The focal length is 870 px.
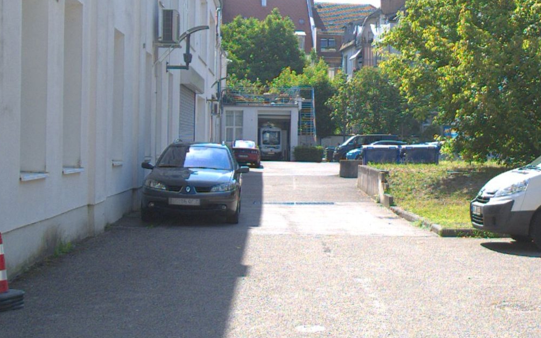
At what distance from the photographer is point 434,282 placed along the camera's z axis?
9.26 meters

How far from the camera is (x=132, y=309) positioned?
7735 mm

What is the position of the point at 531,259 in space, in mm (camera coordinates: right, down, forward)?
(3433, 1147, 11300)

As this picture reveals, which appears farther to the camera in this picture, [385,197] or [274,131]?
[274,131]

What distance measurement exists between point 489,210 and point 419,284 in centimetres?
401

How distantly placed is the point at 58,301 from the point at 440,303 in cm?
344

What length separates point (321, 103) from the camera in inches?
2969

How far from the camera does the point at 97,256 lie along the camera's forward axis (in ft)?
36.6

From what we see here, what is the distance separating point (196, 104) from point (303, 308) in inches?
1078

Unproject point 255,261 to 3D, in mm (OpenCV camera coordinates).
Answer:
(-181, 1096, 10988)

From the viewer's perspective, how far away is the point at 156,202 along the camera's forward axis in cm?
1567

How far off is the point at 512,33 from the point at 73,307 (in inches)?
654

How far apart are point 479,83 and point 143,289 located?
46.3 feet

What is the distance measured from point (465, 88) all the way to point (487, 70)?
2.23 feet

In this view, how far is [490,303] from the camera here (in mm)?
7924

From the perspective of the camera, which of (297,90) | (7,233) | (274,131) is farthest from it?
(297,90)

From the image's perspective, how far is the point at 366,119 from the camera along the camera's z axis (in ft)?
237

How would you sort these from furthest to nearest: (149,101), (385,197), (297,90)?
(297,90) → (385,197) → (149,101)

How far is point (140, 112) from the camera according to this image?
701 inches

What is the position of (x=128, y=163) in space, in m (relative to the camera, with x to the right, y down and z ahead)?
(-2.71, -0.10, 16.97)

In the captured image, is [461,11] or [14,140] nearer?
[14,140]

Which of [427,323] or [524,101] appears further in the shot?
[524,101]

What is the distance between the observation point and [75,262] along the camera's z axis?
10.6 metres
